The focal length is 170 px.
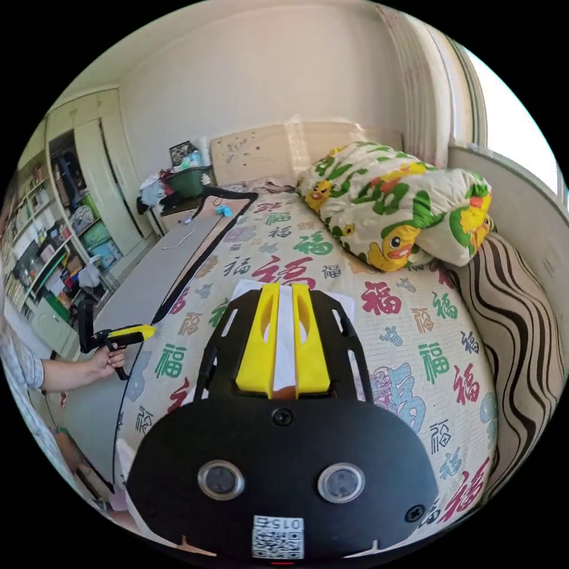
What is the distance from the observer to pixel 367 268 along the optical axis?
0.610m

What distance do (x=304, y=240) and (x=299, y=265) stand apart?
0.201 m

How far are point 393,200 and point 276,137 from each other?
170.9cm

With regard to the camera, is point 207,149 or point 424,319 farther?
point 207,149

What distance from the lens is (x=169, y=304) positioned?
60.1cm

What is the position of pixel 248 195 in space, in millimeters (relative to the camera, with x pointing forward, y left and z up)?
(1452, 330, 882)

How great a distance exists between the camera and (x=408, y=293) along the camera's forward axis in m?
0.503

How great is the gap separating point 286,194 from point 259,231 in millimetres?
692

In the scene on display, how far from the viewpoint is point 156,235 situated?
2.503 m

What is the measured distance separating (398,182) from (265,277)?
25.60 inches

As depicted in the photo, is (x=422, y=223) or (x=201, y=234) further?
(x=201, y=234)

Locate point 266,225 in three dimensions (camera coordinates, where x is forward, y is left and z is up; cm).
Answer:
(98.4, 10.1, 38.2)

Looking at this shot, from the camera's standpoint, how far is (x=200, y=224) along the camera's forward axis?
1168mm

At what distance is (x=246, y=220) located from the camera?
1.079m

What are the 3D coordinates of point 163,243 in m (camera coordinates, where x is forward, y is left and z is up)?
(1.048, 0.902, 0.330)

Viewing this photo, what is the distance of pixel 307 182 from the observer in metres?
1.041

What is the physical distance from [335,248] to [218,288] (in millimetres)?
539

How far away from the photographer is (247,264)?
0.725 meters

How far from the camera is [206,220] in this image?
1210 mm

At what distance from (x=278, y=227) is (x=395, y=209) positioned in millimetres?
630

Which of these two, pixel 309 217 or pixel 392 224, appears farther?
pixel 309 217

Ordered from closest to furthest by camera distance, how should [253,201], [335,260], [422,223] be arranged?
[422,223], [335,260], [253,201]

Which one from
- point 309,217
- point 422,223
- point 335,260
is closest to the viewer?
point 422,223
